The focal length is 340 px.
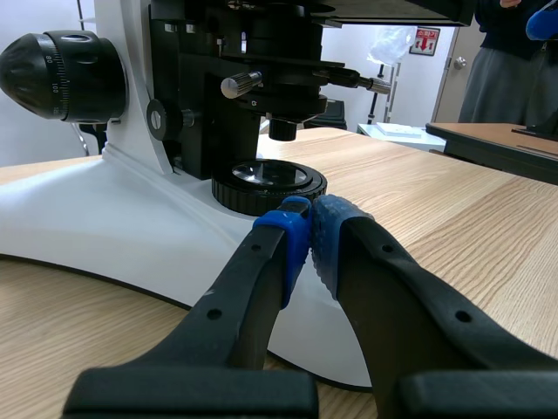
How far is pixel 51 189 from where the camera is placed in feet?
0.73

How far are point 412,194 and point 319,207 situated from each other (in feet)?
1.17

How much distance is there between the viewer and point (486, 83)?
1.33m

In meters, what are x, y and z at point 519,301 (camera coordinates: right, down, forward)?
(0.174, 0.063, 0.248)

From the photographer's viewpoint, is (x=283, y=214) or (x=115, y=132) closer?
(x=283, y=214)

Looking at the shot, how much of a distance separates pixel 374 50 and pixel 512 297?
2.53m

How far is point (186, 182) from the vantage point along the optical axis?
208 millimetres

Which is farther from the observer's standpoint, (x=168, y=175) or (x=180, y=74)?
(x=168, y=175)

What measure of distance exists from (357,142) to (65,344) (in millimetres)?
619

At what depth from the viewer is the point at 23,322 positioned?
0.19 metres

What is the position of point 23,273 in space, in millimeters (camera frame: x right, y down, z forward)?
(-176, 39, 230)

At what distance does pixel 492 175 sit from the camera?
0.56 m

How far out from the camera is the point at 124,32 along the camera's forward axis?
0.652ft

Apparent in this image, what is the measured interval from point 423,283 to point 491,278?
0.799 ft

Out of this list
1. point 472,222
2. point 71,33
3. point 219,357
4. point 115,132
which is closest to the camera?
point 219,357

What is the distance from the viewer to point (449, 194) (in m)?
0.45

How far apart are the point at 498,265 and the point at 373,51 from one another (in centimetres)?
248.2

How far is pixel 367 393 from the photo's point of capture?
0.16m

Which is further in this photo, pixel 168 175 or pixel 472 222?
pixel 472 222

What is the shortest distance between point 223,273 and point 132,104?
17.8cm

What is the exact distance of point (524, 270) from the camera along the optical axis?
29.0 centimetres

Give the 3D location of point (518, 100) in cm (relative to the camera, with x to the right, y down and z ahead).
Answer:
(91.6, -44.6, 131.5)

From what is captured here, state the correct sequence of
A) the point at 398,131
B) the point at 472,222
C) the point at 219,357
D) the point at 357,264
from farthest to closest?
the point at 398,131
the point at 472,222
the point at 357,264
the point at 219,357
